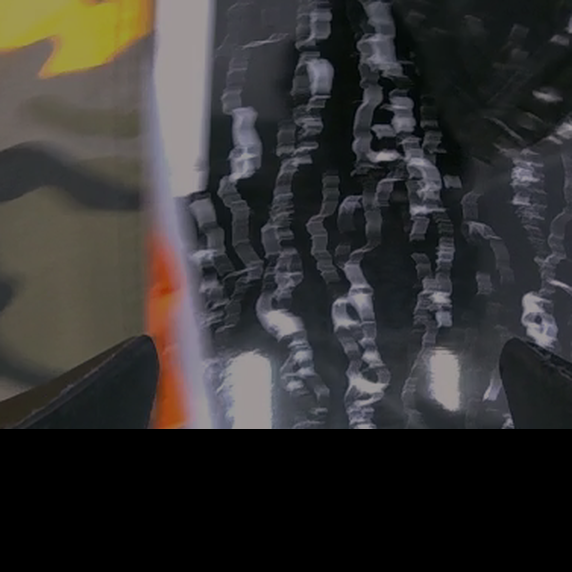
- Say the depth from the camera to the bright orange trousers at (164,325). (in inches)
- About 10.9in
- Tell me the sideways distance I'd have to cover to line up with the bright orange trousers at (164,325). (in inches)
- Left 3.2in
